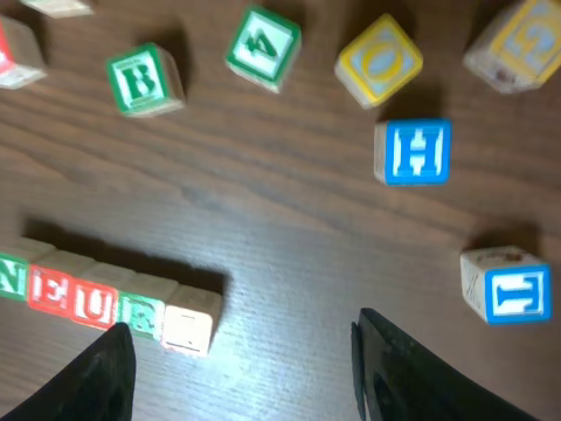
Would a gripper entering from the left border of the photo reach the block at (506,276) sooner than one entering from the right border?
No

Which direction, left or right, in the image should the yellow cube at (379,63) be carried to place it onto the small pale wooden cube at (194,304)?
Left

Seen from the camera, does reaching the small pale wooden cube at (194,304) from its right put the hand between the yellow cube at (379,63) and the small pale wooden cube at (194,304)?
Yes

Is a small rightward camera yaw a good way to centre the block at (506,276)?
Yes

If each object's y is its pixel distance from the top edge of the image, which is farther from zero, the yellow cube at (379,63) or the block at (506,276)?
The block

